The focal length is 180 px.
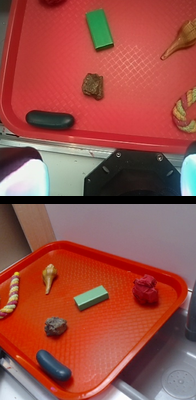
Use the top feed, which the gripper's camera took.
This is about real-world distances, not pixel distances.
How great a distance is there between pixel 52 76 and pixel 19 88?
0.056 metres

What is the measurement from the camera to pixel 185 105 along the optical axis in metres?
0.262

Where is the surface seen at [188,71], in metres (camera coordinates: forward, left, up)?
(0.274, -0.139, 0.042)

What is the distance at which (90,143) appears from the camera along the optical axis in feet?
0.885

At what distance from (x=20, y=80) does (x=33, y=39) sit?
70 mm

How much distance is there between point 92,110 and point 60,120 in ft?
0.161

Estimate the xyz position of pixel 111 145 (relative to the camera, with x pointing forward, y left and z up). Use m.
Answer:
(0.268, -0.020, -0.069)

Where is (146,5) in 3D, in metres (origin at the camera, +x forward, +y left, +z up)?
(0.286, -0.078, 0.150)

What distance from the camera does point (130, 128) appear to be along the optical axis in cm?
27.6

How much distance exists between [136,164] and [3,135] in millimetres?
211

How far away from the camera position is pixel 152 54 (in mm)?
280

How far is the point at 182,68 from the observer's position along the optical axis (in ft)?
0.901

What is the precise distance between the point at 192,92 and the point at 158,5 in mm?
150

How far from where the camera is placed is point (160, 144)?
0.851 ft

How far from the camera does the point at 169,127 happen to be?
271 millimetres

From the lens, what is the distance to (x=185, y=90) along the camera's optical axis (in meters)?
0.272

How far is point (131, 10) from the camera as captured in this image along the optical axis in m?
0.287

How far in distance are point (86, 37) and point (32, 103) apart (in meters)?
0.136
